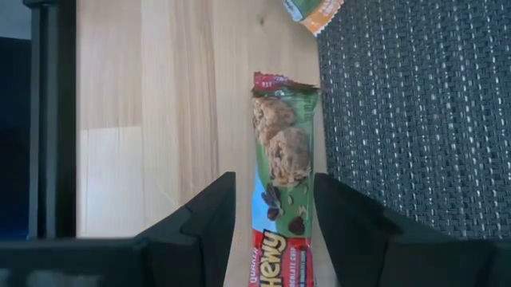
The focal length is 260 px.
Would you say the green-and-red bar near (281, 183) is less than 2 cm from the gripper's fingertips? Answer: yes
